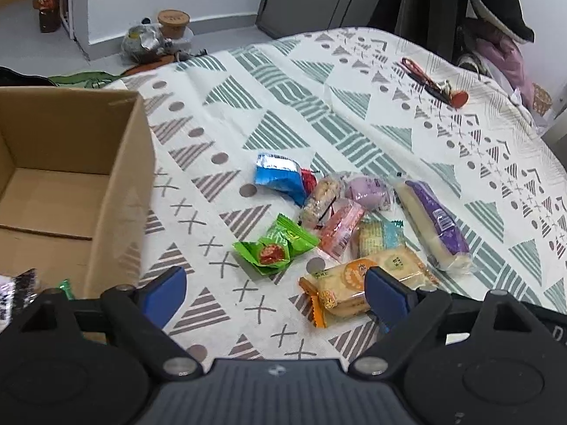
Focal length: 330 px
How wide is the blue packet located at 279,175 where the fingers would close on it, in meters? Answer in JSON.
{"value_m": 0.031}

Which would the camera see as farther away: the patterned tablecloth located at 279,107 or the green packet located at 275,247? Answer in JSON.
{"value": "patterned tablecloth"}

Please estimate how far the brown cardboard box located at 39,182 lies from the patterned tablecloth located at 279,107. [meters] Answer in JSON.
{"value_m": 0.286}

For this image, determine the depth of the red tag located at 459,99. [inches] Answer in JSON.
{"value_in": 20.7}

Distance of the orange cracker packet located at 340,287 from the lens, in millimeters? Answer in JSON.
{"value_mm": 224}

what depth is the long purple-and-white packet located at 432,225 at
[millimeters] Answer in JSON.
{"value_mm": 297}

